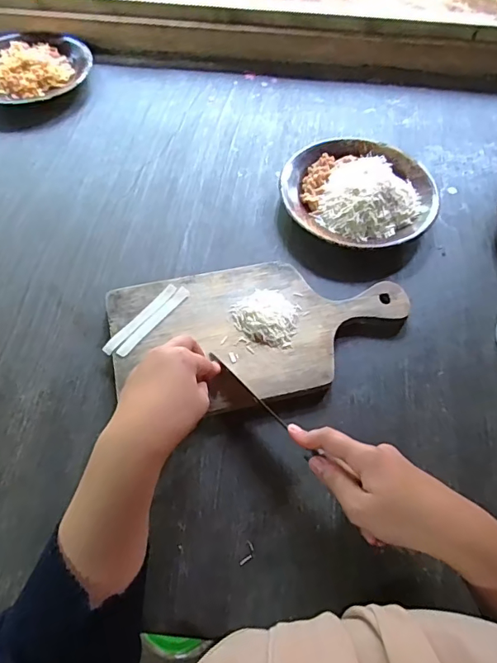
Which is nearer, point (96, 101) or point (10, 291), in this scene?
point (10, 291)

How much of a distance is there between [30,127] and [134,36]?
0.23m

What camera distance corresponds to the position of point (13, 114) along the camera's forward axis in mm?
693

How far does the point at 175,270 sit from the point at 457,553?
39.1cm

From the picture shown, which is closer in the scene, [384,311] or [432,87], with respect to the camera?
[384,311]

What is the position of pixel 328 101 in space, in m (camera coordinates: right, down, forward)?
(0.122, -0.349, 0.739)

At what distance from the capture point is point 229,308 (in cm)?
51.2

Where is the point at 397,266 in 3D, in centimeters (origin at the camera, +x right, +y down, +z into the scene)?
(17.8, -7.8, 58.0)

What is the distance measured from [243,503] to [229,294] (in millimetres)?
215

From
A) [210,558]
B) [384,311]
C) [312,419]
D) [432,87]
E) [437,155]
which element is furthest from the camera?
[432,87]

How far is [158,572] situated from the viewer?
38.6 centimetres

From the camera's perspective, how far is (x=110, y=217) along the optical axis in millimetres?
599

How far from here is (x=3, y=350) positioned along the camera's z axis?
495 millimetres

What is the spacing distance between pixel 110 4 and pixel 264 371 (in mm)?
647

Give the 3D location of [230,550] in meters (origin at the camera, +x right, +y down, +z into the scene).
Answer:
(-0.015, 0.183, 0.401)

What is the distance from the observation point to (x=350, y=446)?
373mm

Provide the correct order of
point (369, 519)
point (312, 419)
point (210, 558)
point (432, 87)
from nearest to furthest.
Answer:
1. point (369, 519)
2. point (210, 558)
3. point (312, 419)
4. point (432, 87)

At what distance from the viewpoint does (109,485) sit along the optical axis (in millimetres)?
336

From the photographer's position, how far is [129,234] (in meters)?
0.58

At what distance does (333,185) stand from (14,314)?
0.40 metres

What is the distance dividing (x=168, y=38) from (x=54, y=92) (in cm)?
20.1

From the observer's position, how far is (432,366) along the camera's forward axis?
1.650 ft

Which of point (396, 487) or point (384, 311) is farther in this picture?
point (384, 311)
